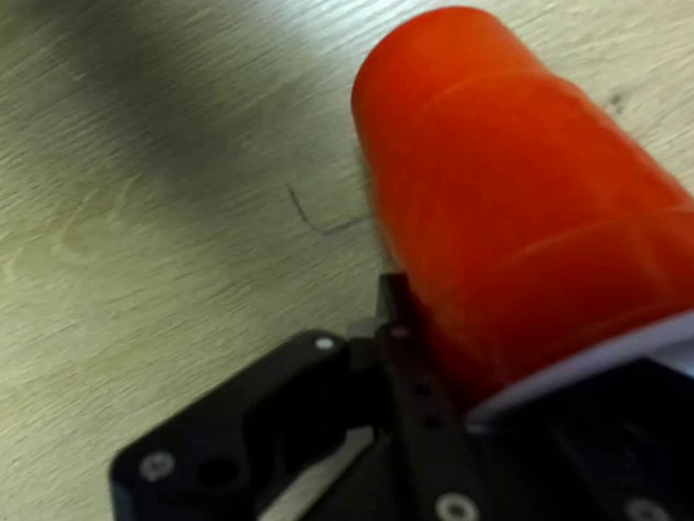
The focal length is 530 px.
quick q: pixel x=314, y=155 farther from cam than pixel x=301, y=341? Yep
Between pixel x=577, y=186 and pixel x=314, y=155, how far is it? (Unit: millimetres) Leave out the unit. 125
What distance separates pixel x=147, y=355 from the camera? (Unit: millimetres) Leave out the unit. 242
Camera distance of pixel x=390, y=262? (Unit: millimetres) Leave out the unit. 231
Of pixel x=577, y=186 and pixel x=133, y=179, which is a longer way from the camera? pixel x=133, y=179
